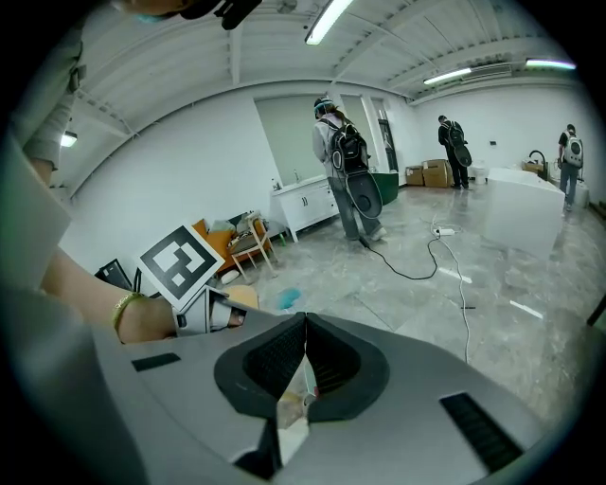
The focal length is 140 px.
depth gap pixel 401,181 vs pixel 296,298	2250 millimetres
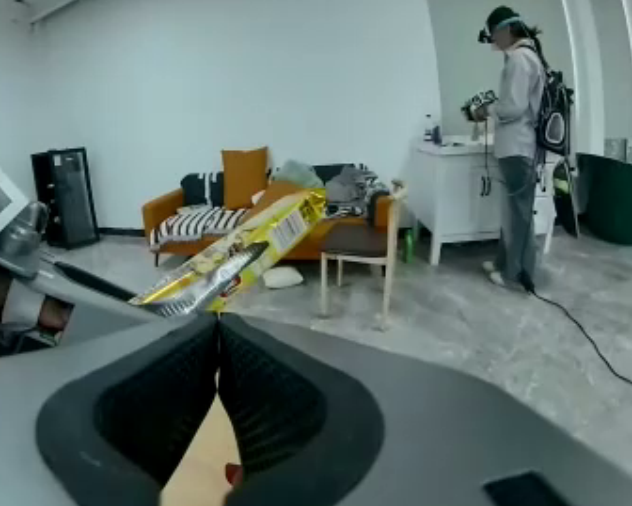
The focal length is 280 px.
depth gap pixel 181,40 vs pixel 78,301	1638 millimetres
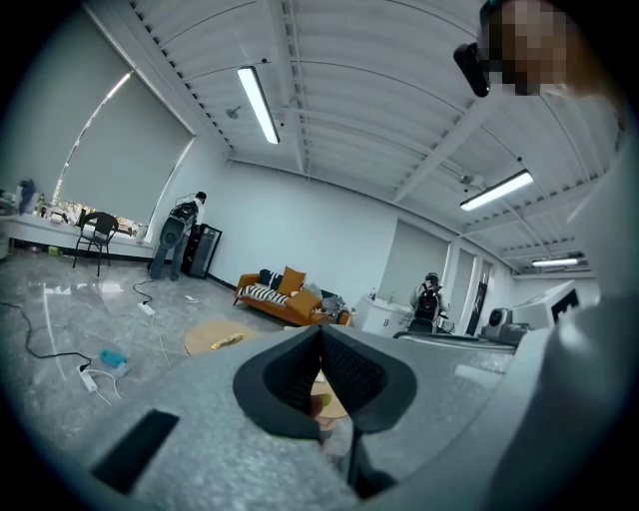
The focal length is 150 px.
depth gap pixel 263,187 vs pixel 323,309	651 millimetres
